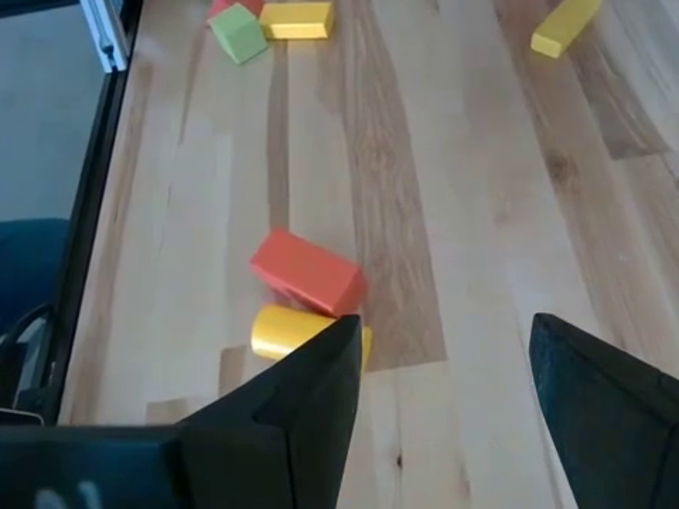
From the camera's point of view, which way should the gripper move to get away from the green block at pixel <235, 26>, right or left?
right

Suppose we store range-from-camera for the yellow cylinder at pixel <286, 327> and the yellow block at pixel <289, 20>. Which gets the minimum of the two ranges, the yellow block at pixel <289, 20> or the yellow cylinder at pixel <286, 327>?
the yellow cylinder

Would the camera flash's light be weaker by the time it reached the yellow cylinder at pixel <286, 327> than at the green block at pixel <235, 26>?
no

